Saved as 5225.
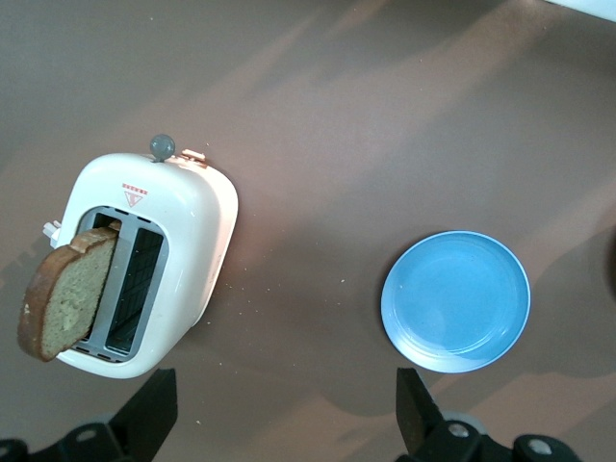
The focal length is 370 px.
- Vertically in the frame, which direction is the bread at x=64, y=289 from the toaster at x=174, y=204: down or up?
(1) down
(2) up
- (1)
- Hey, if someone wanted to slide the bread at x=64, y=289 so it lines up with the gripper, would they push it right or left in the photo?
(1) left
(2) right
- (2)
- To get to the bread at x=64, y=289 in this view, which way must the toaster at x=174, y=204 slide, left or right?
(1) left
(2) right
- (1)
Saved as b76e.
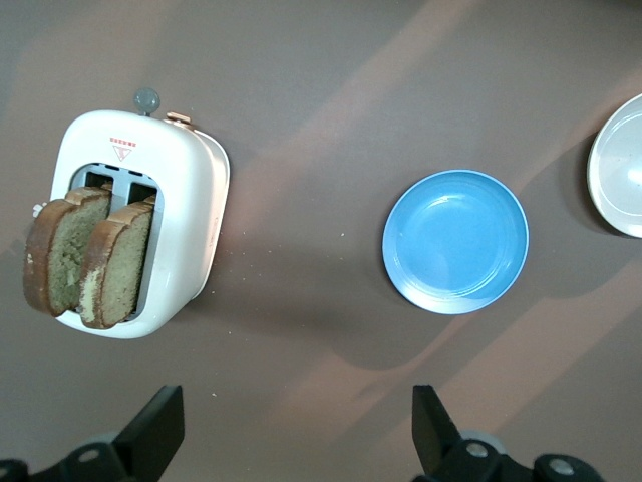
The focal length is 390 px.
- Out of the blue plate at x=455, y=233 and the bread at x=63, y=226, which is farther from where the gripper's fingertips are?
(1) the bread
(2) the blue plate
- (2)
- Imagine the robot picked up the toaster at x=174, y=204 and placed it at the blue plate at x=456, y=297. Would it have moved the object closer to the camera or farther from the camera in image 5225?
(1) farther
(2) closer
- (1)
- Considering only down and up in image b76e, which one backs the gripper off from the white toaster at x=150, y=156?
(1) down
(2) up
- (1)
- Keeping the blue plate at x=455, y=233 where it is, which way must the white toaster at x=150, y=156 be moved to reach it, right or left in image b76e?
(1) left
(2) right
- (2)
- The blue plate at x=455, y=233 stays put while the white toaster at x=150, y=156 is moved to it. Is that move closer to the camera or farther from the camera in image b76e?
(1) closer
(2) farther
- (2)
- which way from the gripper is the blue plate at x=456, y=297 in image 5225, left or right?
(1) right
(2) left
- (1)
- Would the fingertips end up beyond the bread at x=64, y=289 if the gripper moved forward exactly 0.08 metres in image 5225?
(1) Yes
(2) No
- (2)
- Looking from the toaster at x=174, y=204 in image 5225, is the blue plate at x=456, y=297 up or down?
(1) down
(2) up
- (1)
